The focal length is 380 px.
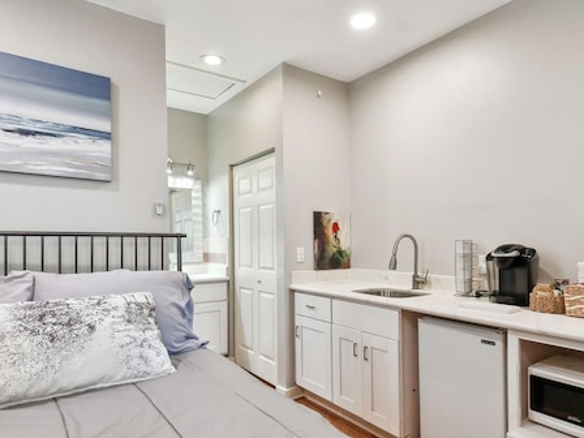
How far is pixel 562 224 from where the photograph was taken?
2017 millimetres

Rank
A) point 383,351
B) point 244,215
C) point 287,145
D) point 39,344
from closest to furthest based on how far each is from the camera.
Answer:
point 39,344 → point 383,351 → point 287,145 → point 244,215

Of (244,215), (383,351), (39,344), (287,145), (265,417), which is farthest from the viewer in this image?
(244,215)

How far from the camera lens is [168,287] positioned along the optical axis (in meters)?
1.83

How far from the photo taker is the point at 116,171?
2306 millimetres

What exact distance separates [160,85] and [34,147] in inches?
32.6

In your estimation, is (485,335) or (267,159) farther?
(267,159)

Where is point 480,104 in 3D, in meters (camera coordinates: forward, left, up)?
(2.44, -1.20, 0.72)

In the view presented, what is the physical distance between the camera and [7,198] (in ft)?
6.55

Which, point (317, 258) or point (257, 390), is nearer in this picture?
point (257, 390)

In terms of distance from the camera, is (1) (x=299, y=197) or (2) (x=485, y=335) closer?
(2) (x=485, y=335)

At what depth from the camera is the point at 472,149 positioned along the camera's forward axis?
2469mm

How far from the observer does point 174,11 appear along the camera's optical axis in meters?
2.39

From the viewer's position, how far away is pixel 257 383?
141 cm

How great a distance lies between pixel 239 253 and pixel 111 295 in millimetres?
2126

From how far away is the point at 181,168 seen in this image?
13.4 ft

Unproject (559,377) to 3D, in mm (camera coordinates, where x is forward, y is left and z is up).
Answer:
(1523, -1111, -657)

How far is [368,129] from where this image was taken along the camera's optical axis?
10.5ft

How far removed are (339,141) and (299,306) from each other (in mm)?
1464

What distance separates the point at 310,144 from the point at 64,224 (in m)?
1.87

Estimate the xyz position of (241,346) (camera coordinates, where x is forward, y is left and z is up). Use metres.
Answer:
(3.67, 0.49, -1.24)

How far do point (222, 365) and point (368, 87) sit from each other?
8.39 ft

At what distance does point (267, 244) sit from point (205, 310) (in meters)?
0.93
